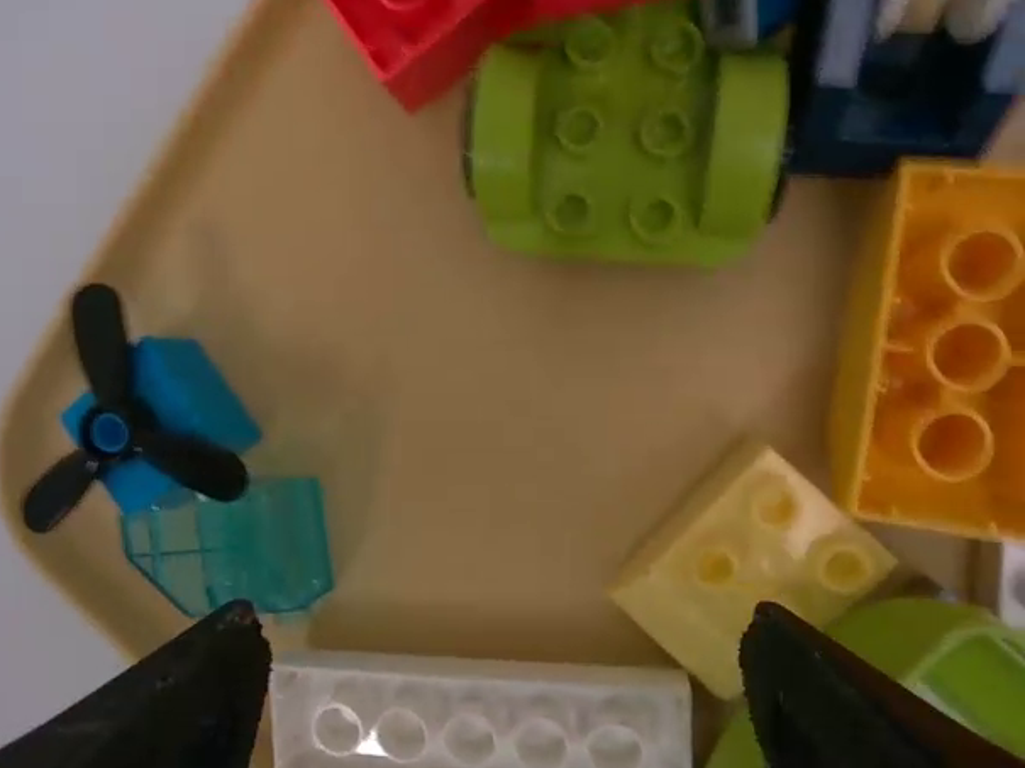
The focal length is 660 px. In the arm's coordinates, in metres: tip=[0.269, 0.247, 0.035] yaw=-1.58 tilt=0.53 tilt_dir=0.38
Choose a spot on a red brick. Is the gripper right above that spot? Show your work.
Red brick: at (412, 38)
Going straight down, the gripper lands at: (558, 554)
Offset right in the picture ≈ -0.027 m
Offset up in the picture ≈ 0.114 m
Picture right, in the arm's axes = (cos(yaw), sin(yaw)) = (cos(-1.58), sin(-1.58)) = (-0.009, -1.000)
Picture up, in the arm's axes = (-sin(yaw), cos(yaw)) = (1.000, -0.009)
Move = offset right · picture right + offset up · picture up = -0.027 · (-0.009, -1.000) + 0.114 · (1.000, -0.009) = (0.114, 0.026) m
New position = tip + move = (0.269, 0.247) + (0.114, 0.026) = (0.383, 0.273) m
Length of the move = √(0.114² + 0.026²) = 0.117 m
Lined up (within 0.02 m)? 0.117 ≥ 0.02, so no
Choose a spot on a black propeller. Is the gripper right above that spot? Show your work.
Black propeller: at (105, 431)
Going straight down, the gripper lands at: (558, 554)
Offset right in the picture ≈ -0.100 m
Offset up in the picture ≈ 0.030 m
Picture right, in the arm's axes = (cos(yaw), sin(yaw)) = (cos(-1.58), sin(-1.58)) = (-0.009, -1.000)
Picture up, in the arm's axes = (-sin(yaw), cos(yaw)) = (1.000, -0.009)
Move = offset right · picture right + offset up · picture up = -0.100 · (-0.009, -1.000) + 0.030 · (1.000, -0.009) = (0.031, 0.100) m
New position = tip + move = (0.269, 0.247) + (0.031, 0.100) = (0.300, 0.347) m
Length of the move = √(0.031² + 0.100²) = 0.105 m
Lined up (within 0.02 m)? 0.105 ≥ 0.02, so no
